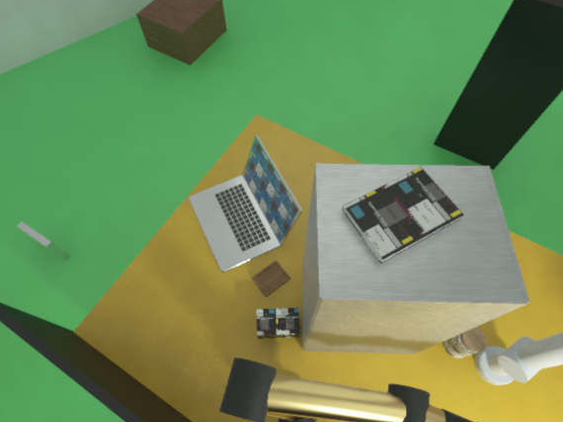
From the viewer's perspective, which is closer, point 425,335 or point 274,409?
point 274,409

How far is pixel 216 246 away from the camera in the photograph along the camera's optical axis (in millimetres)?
1298

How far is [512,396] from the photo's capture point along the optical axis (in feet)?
3.536

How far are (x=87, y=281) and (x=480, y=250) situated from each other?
2.194m

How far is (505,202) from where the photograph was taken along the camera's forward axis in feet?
8.067

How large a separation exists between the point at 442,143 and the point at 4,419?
3094mm

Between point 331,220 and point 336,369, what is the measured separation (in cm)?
63.2

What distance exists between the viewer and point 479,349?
1.015 metres

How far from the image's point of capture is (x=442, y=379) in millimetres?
1100

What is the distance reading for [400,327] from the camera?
0.798m

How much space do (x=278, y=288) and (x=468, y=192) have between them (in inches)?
27.67

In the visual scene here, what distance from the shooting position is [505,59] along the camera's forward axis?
6.509 feet

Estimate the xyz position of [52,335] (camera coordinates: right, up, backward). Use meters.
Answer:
(-0.578, -0.313, -0.913)

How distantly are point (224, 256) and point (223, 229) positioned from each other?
10.5 cm

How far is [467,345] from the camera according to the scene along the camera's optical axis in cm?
102.1

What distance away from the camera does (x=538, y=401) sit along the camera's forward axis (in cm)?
107.2

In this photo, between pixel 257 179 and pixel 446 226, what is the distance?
78.1cm

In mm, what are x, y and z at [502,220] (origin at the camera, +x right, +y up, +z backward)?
(412, -19, -690)

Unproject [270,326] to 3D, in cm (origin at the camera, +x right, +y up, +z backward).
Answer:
(-3.4, -35.3, -111.8)
